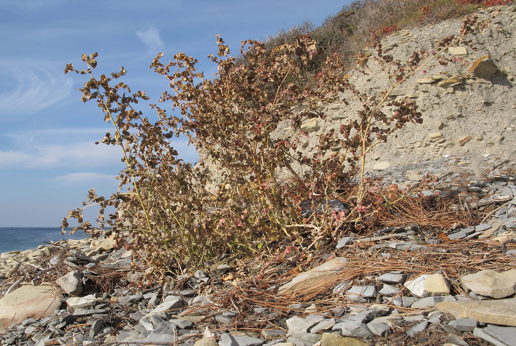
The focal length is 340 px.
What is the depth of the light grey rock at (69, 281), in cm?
321.9
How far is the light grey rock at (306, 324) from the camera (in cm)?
194.2
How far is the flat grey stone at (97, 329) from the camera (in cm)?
243.2
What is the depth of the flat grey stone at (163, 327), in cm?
217.4
